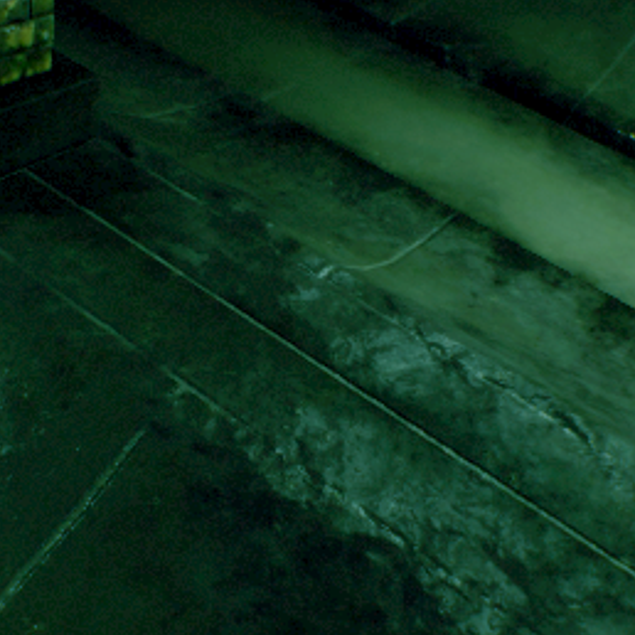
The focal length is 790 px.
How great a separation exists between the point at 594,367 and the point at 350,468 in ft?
4.53

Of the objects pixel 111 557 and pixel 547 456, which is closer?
pixel 111 557

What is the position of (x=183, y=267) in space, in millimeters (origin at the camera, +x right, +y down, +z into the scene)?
(-397, -145, 2274)

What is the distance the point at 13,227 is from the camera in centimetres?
221

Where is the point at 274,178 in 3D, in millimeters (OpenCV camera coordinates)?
(-190, -580, 3304)

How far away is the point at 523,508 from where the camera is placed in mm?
1944

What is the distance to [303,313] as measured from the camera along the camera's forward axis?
226 centimetres

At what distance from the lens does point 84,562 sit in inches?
68.2

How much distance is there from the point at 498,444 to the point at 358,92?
2.95 metres

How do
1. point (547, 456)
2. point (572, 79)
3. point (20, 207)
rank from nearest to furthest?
point (547, 456) < point (20, 207) < point (572, 79)

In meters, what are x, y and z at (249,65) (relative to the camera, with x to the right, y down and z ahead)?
(-0.39, -1.42, 4.45)

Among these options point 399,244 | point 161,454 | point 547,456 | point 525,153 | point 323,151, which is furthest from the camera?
point 525,153

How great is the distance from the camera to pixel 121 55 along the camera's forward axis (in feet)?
12.7

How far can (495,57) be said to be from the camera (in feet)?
16.6

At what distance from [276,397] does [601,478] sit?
2.85 ft

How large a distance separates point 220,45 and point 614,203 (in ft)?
7.71

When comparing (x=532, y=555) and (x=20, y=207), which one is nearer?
(x=532, y=555)

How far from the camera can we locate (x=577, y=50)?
5326mm

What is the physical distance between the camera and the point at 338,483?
1.85 meters

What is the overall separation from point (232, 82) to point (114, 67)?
2.42ft

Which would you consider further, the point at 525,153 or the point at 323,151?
the point at 525,153

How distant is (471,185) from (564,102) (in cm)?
120

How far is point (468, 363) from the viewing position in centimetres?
229
